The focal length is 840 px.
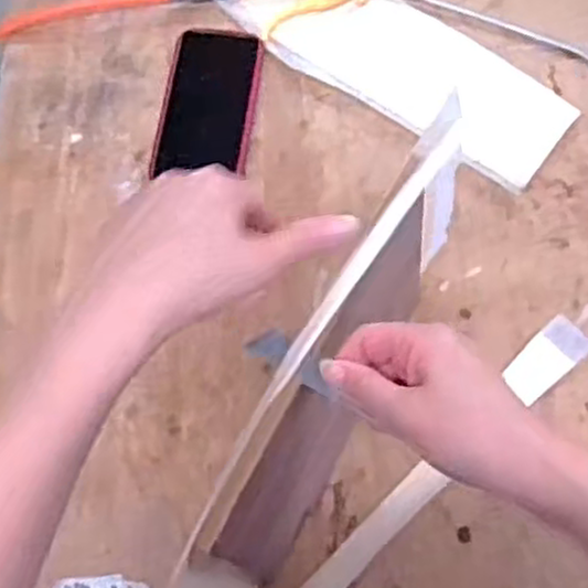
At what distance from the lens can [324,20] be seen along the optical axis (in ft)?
2.606

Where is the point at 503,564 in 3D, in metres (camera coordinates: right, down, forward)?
(0.157, 0.201, 0.634)

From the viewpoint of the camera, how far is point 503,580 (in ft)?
2.065

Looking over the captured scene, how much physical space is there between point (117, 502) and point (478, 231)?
0.363 metres

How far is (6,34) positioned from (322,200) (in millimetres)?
358

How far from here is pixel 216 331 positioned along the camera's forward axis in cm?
68.6

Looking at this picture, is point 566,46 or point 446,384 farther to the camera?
point 566,46

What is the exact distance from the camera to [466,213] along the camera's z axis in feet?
2.350

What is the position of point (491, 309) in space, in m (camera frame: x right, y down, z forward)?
(0.164, 0.012, 0.693)

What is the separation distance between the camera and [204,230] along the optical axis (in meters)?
0.386

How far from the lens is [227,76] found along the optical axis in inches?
30.63

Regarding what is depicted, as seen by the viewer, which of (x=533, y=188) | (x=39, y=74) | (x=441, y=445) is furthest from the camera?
(x=39, y=74)

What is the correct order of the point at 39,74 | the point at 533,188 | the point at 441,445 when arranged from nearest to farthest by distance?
the point at 441,445 → the point at 533,188 → the point at 39,74

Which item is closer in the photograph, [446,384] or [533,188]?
[446,384]

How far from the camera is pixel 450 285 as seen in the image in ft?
2.310

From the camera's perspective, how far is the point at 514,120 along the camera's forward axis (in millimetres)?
751

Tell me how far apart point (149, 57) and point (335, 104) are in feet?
0.592

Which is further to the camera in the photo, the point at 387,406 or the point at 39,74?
the point at 39,74

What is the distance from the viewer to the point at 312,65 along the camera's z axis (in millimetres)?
783

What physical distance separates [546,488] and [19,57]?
652mm

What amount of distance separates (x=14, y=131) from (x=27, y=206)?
7.8cm

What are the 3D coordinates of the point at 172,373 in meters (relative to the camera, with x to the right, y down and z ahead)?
(-0.096, 0.062, 0.688)

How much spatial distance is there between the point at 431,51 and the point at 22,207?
1.311 ft
